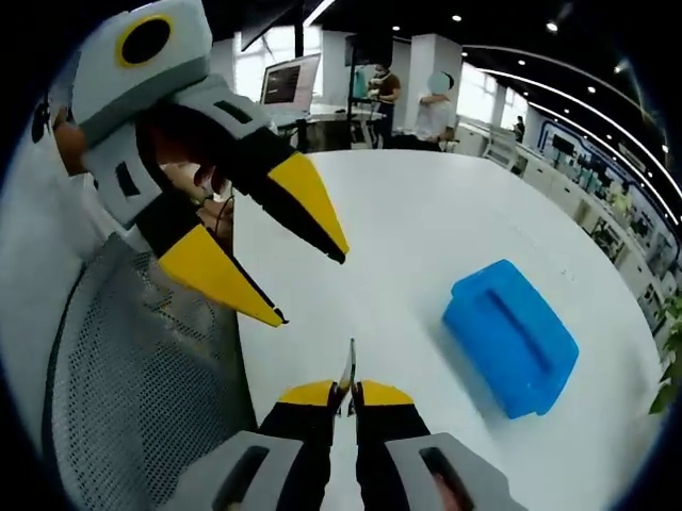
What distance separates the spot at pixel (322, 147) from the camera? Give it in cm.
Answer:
around 232.7 cm
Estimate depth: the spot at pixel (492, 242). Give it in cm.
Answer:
around 35.4 cm
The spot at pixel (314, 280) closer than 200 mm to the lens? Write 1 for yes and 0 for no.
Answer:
0
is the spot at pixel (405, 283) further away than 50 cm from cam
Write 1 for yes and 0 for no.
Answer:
0
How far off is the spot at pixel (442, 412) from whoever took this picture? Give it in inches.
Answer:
around 6.5 in
